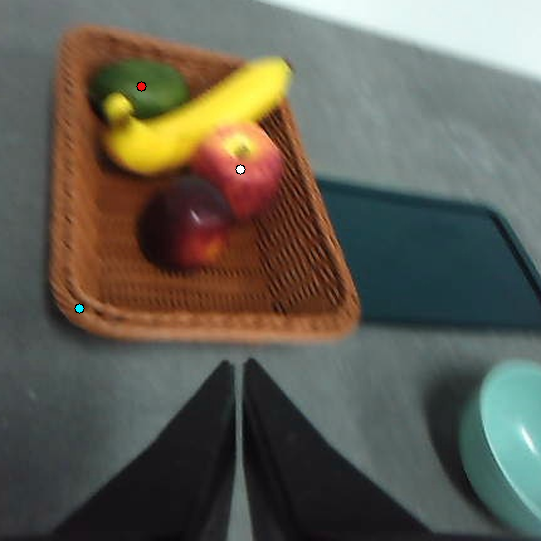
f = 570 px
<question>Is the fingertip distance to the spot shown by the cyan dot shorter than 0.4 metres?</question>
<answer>Yes</answer>
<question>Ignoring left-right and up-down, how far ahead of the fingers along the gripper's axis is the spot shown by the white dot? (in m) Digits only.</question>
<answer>0.292</answer>
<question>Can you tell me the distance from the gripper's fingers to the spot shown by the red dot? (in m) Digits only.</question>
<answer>0.365</answer>
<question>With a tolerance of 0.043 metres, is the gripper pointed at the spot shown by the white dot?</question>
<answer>Yes</answer>
